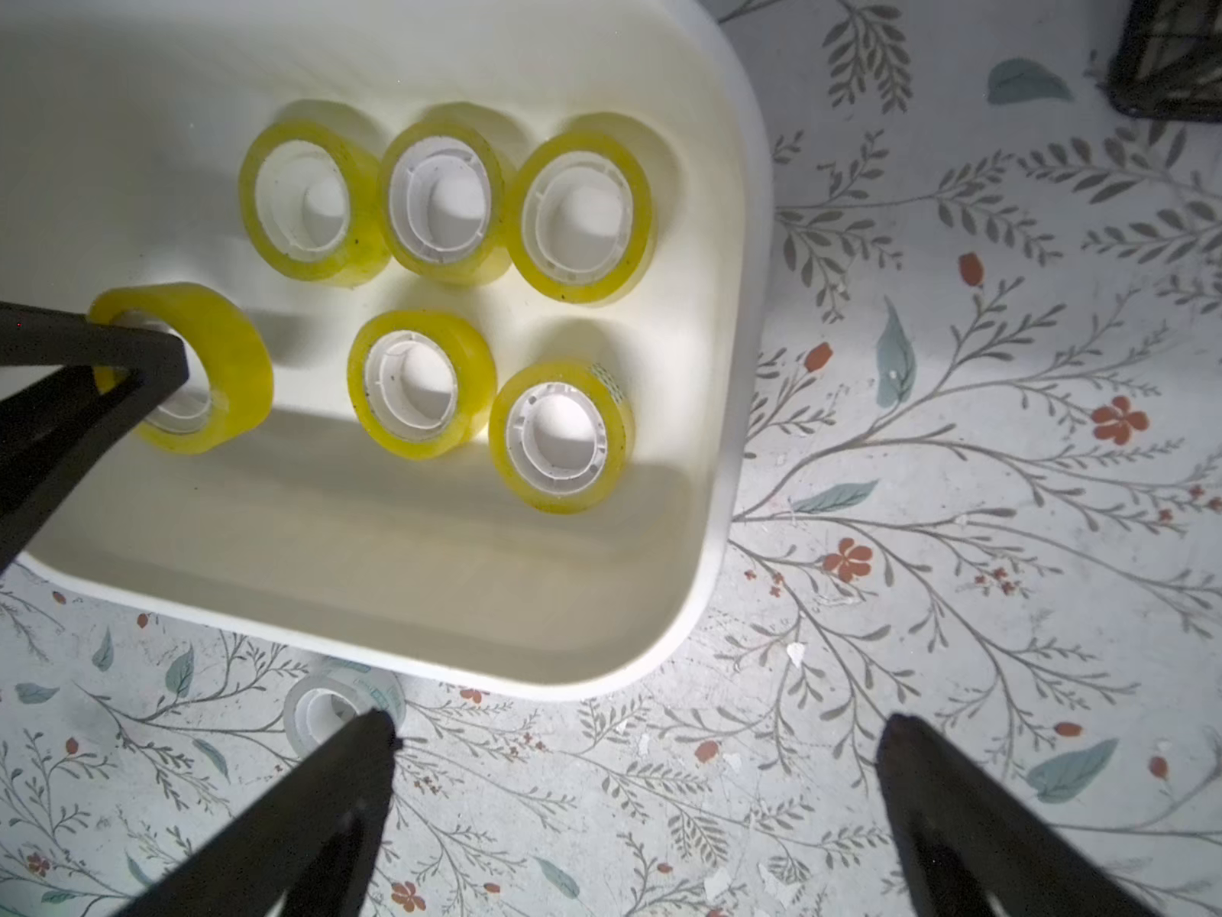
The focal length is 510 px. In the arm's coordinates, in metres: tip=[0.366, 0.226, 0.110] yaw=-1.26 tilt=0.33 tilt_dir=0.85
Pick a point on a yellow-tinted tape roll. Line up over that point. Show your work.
Yellow-tinted tape roll: at (300, 154)
Going straight down, the gripper lands at: (672, 640)
Gap right in the picture ~ -0.137 m
Gap up in the picture ~ 0.128 m
Picture right, in the arm's axes = (cos(yaw), sin(yaw)) = (cos(-1.26), sin(-1.26)) = (0.306, -0.952)
Picture up, in the arm's axes = (-sin(yaw), cos(yaw)) = (0.952, 0.306)
Move = gap right * picture right + gap up * picture up = -0.137 * (0.306, -0.952) + 0.128 * (0.952, 0.306) = (0.080, 0.170) m
Target = tip + move = (0.366, 0.226) + (0.080, 0.170) = (0.446, 0.396) m
Distance to move = sqrt(0.080**2 + 0.170**2) = 0.188 m
Lined up before moving (within 0.02 m)? 0.188 >= 0.02, so no
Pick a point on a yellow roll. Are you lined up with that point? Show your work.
Yellow roll: at (422, 371)
Going straight down, the gripper lands at: (672, 640)
Gap right in the picture ~ -0.104 m
Gap up in the picture ~ 0.060 m
Picture right, in the arm's axes = (cos(yaw), sin(yaw)) = (cos(-1.26), sin(-1.26)) = (0.306, -0.952)
Picture up, in the arm's axes = (-sin(yaw), cos(yaw)) = (0.952, 0.306)
Move = gap right * picture right + gap up * picture up = -0.104 * (0.306, -0.952) + 0.060 * (0.952, 0.306) = (0.025, 0.117) m
Target = tip + move = (0.366, 0.226) + (0.025, 0.117) = (0.391, 0.343) m
Distance to move = sqrt(0.025**2 + 0.117**2) = 0.120 m
Lined up (within 0.02 m)? 0.120 >= 0.02, so no
